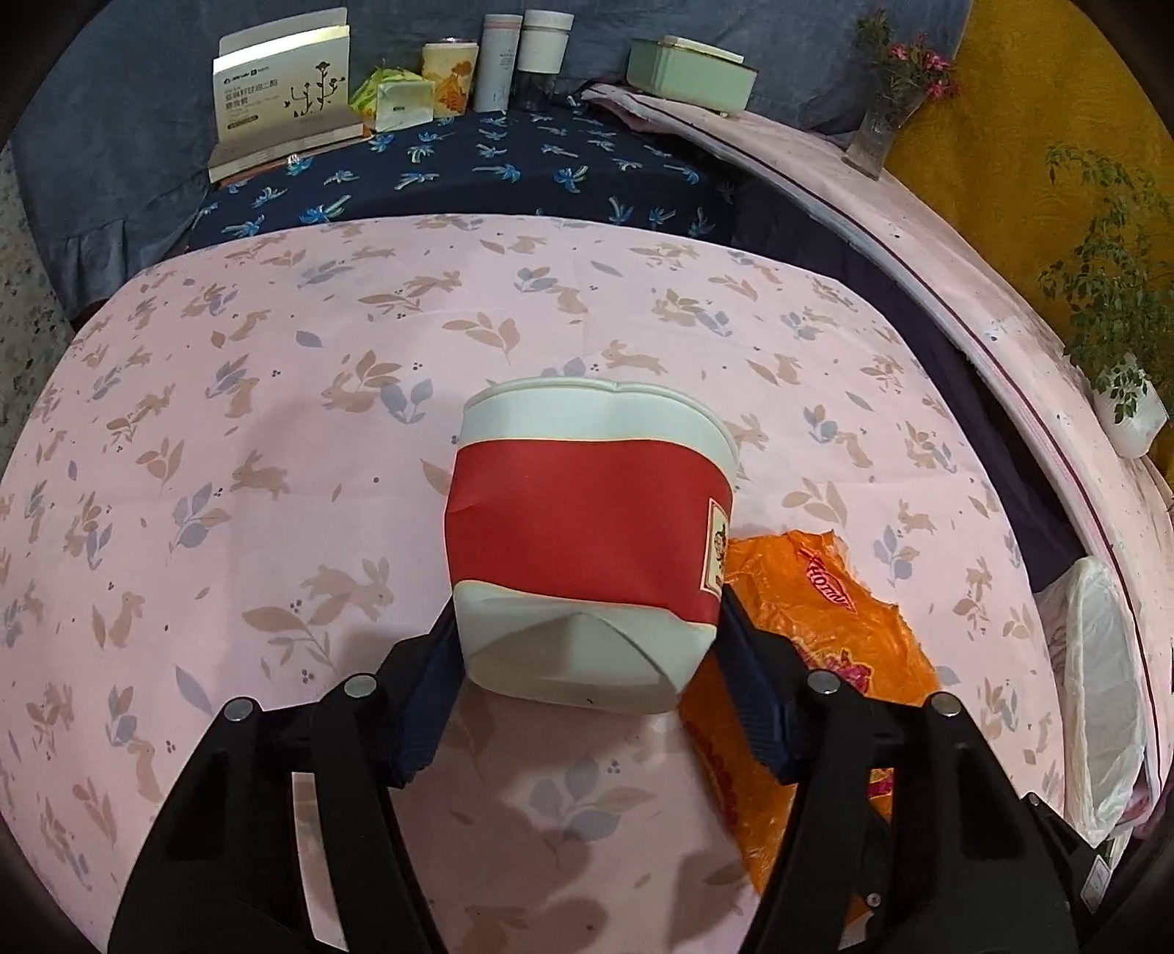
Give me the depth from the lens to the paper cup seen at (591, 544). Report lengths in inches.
approx. 4.0 in
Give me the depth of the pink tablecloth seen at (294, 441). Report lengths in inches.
approx. 5.7 in
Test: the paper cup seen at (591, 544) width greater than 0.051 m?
yep
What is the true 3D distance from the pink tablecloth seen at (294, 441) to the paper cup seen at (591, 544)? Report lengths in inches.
approx. 4.8 in
